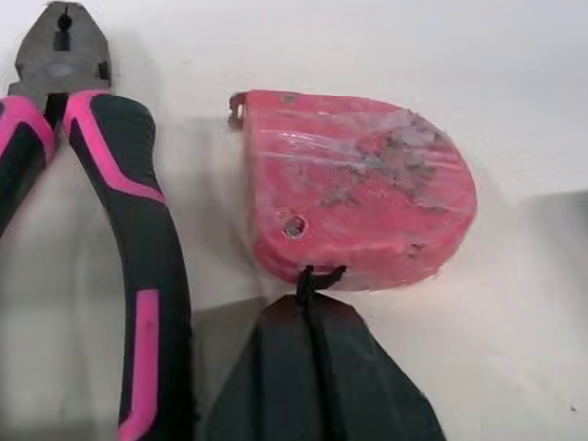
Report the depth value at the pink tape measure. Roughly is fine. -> Maybe 10 cm.
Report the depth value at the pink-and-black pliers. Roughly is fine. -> Maybe 9 cm.
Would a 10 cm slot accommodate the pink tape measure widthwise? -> yes
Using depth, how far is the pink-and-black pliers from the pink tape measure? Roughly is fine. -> I'd say 5 cm.
